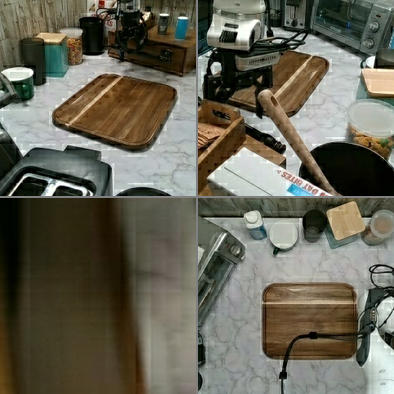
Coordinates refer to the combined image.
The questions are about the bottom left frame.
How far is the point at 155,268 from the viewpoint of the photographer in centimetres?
23.2

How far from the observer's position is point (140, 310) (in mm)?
232

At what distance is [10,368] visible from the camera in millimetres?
108

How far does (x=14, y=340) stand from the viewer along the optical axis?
113 mm

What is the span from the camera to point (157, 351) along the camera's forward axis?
9.06 inches

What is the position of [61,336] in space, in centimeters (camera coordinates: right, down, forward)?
(-0.9, 1.0, 14.5)

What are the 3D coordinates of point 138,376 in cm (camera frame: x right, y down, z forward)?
(1.5, 3.0, 22.3)

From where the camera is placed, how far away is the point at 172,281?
0.230m

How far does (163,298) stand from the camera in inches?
9.08

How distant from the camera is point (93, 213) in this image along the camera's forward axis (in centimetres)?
19.6

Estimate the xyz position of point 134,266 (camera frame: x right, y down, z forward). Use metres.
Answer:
(0.014, -0.012, 0.233)

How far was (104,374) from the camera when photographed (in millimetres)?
180

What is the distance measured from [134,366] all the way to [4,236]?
0.382ft
